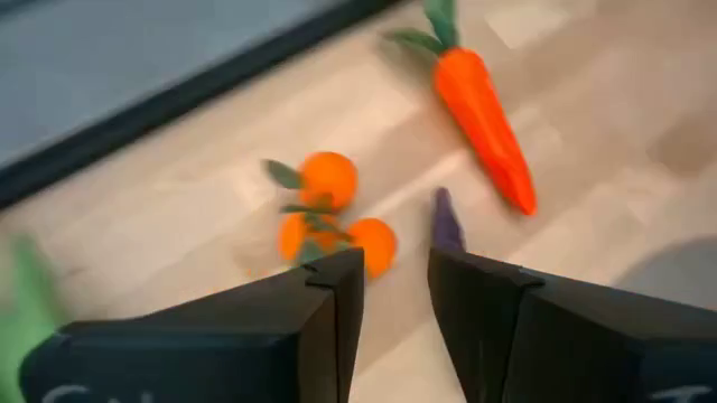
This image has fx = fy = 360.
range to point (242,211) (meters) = 0.27
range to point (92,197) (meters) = 0.26
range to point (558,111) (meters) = 0.33
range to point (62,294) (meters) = 0.24
